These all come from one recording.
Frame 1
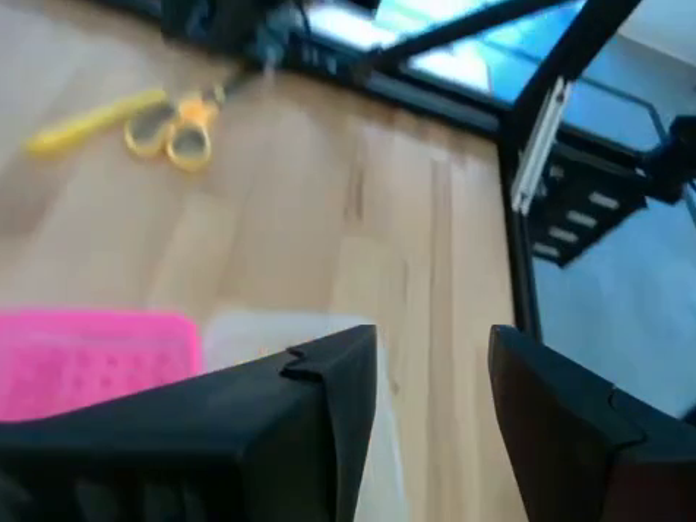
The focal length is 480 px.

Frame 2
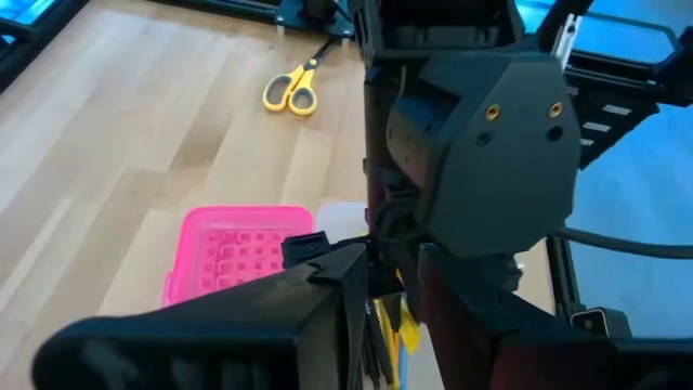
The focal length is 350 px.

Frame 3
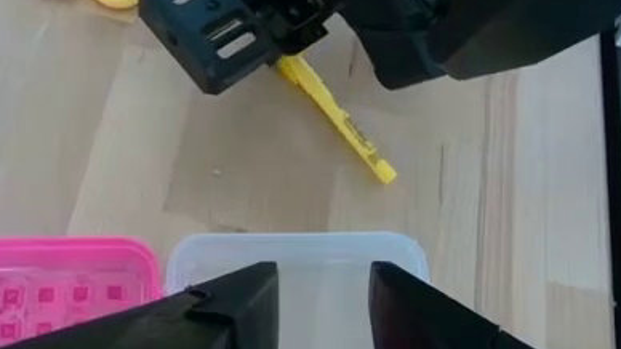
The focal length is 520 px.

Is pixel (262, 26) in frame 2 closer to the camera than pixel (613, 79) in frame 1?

yes

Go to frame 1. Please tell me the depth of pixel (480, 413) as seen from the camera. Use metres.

0.403 meters

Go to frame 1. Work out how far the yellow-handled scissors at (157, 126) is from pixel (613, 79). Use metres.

3.134 meters

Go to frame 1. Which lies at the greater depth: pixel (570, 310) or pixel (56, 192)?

pixel (570, 310)

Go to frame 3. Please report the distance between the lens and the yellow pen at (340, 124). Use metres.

0.326 meters

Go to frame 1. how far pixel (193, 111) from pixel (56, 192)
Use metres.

0.146 meters

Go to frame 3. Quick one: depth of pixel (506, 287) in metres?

0.322 meters

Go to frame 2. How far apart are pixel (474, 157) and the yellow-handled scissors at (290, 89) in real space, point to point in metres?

0.424 meters

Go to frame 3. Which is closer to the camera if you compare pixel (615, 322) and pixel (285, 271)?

pixel (285, 271)

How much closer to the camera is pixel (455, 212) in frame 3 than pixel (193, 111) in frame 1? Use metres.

0.143 meters

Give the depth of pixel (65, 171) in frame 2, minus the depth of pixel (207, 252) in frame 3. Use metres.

0.125 meters

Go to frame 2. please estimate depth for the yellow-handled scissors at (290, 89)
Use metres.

0.501 meters

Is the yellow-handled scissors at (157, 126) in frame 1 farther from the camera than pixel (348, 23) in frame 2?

no

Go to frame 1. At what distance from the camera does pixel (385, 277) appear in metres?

0.451 meters

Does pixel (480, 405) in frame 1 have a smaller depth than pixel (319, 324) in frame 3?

no

